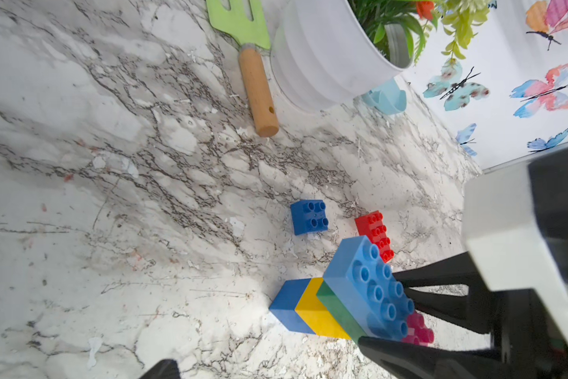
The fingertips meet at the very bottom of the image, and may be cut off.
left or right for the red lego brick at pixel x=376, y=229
Right.
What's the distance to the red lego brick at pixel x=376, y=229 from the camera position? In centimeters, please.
~33.5cm.
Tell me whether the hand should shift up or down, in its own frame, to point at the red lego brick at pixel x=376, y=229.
Down.
